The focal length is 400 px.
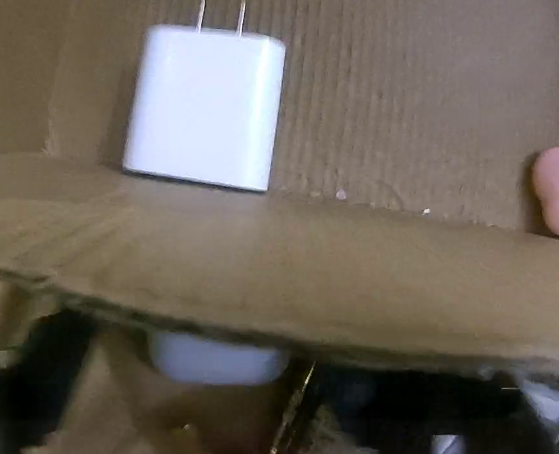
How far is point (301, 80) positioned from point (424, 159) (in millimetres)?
48

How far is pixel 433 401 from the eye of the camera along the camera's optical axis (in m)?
0.074

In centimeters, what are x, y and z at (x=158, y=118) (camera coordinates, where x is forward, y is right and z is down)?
(9.7, -3.1, -2.8)

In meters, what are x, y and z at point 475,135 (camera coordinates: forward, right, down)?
(0.125, 0.070, -0.029)

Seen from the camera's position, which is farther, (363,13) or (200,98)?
(363,13)

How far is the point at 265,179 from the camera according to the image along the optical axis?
105 mm

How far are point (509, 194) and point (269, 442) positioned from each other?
116mm

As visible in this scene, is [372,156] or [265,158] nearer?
[265,158]

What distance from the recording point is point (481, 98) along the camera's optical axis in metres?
0.124

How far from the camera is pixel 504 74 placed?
124 mm

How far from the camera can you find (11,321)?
0.363 ft

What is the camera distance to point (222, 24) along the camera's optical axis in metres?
0.119

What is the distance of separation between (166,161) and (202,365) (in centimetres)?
5.4

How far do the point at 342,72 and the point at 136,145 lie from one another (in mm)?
71

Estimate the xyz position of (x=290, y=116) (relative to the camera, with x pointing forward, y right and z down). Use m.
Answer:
(0.122, 0.004, -0.035)

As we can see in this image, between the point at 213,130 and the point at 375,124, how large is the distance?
0.182ft

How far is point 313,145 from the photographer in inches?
4.84

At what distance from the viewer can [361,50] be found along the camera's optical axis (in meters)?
0.122

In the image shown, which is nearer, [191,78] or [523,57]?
[191,78]

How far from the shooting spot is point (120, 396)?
0.367ft
